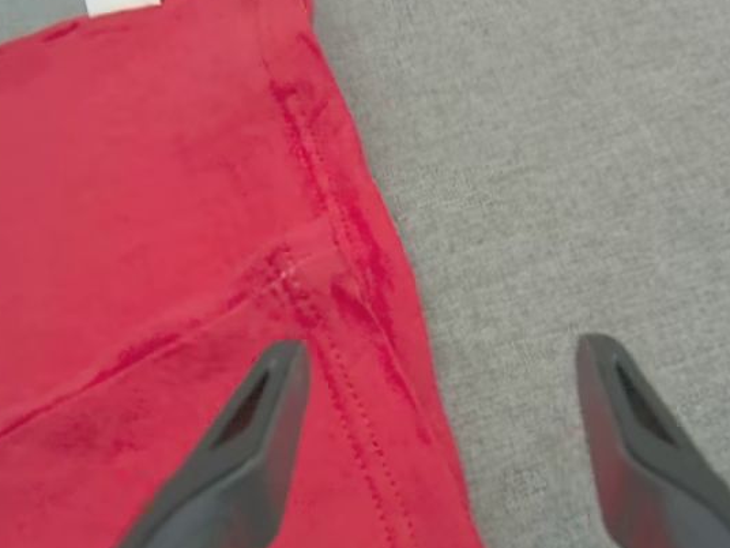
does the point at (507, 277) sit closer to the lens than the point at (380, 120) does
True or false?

true

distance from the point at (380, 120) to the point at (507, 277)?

about 6.9 cm

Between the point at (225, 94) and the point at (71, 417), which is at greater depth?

the point at (225, 94)

